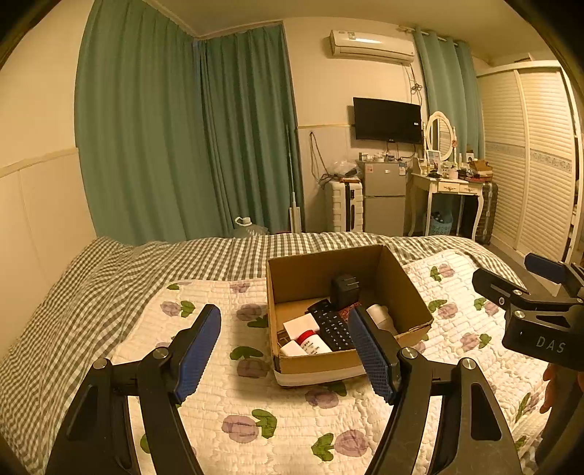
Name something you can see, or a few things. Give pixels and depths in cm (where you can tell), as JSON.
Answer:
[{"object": "checked sheet", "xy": [110, 278], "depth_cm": 48.2}, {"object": "black block", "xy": [345, 291], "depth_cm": 35.1}, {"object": "bed stand green curtains", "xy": [183, 139], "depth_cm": 155.0}, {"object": "small fridge", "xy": [385, 197], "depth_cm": 175.1}, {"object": "slatted wardrobe", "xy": [529, 154]}, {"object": "open cardboard box", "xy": [321, 270], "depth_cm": 39.1}]

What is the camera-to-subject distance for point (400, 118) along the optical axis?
1.674 m

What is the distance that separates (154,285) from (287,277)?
299 mm

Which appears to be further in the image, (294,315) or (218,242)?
(218,242)

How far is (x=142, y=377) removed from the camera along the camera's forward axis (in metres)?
0.061

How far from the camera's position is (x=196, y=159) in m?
1.811

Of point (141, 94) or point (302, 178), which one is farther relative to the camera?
point (302, 178)

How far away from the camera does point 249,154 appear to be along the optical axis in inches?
82.09

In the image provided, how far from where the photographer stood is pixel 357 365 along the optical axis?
245 millimetres

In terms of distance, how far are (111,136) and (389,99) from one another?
230.2 cm

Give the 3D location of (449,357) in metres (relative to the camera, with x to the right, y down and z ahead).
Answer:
(0.275, 0.178, 0.262)

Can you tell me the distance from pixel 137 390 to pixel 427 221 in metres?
2.174

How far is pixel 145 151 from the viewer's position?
110.4cm

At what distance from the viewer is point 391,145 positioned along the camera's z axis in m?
1.850

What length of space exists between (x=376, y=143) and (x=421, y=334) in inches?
83.26

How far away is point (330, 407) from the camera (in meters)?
0.249

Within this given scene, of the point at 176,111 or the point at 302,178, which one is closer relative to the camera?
the point at 176,111

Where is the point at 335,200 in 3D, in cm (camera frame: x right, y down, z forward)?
(42.5, -39.8, 175.6)
